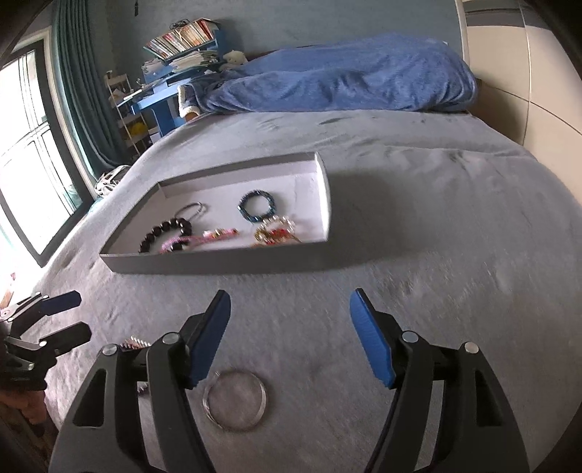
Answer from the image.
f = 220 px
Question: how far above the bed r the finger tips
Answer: 4.3 centimetres

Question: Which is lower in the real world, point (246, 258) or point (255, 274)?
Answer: Point (255, 274)

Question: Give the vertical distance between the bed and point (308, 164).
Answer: 1.8 centimetres

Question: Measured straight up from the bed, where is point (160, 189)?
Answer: 2.1 centimetres

